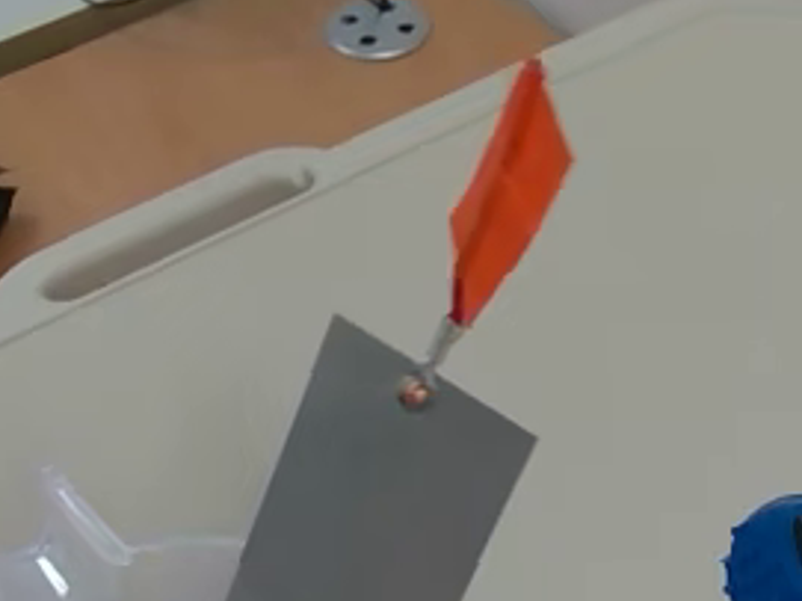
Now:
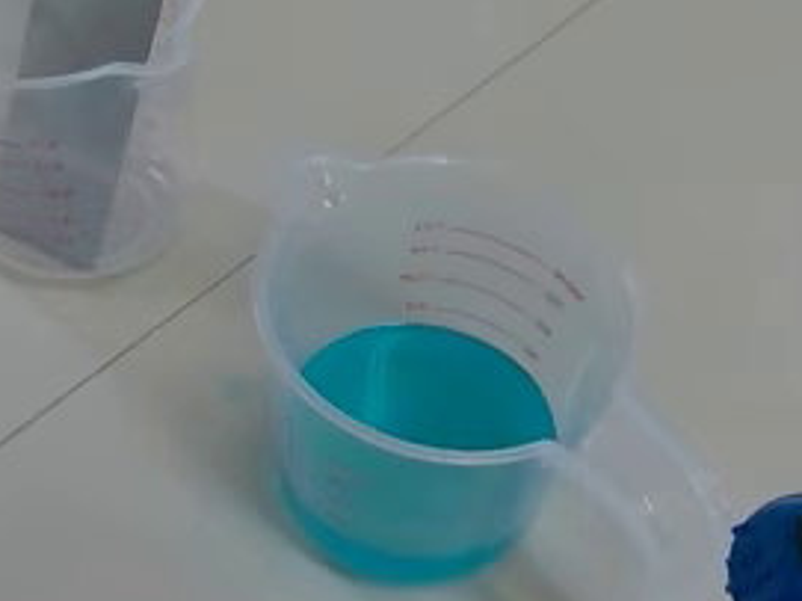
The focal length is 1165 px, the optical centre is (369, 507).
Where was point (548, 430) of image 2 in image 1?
out of view
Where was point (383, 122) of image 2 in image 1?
out of view
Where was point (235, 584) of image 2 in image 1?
out of view
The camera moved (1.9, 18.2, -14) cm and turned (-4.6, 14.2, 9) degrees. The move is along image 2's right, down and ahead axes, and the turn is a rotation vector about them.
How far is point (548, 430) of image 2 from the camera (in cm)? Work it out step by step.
Match in image 1: out of view, so can't triangulate
Estimated depth ≈ 33.1 cm
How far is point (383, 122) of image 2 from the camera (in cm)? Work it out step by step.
Match in image 1: out of view, so can't triangulate
Estimated depth ≈ 42.8 cm
